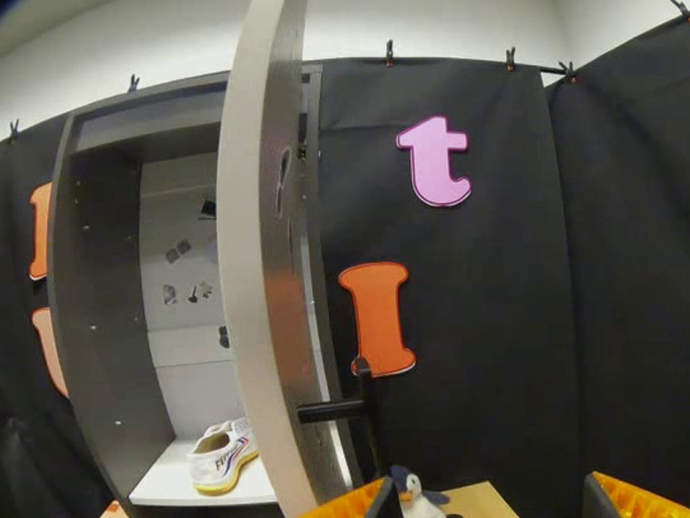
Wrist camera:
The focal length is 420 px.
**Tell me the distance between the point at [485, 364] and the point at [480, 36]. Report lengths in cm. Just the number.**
124.2

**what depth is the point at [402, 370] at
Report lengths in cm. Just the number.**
108.2

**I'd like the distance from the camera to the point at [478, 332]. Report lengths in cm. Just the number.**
107.5

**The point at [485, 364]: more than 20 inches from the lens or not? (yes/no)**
yes

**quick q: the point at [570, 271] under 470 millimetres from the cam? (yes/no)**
no

